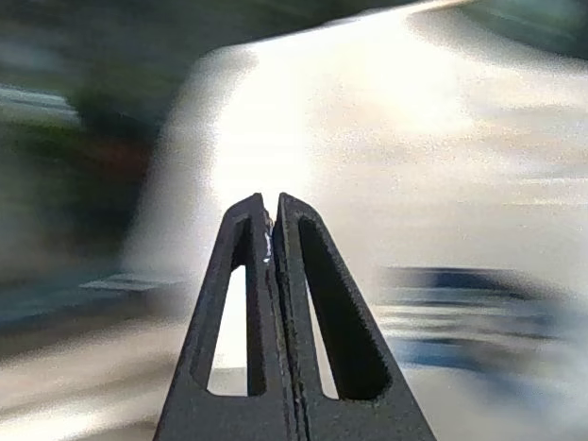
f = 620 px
Distance of point [114, 187] from camera < 200 cm? Reply YES or NO.
Answer:
YES
Work out how far point [19, 144] is from point [45, 227].
Answer:
17.0 cm
What is the distance between the camera and point [137, 217]?
Answer:
107.3 cm
Does point [45, 227] lie beyond 40 cm of the camera? Reply YES or NO.
Answer:
YES
How long would a straight line from point [114, 187] to point [111, 183] be?
Answer:
1.1 cm
How far does point [46, 109] sit from point [137, 217]?
Answer:
27.4 cm
Say the depth of point [46, 109].
Answer:
86.5 cm
How much distance separates the camera from point [19, 144]?
Answer:
87.5 cm
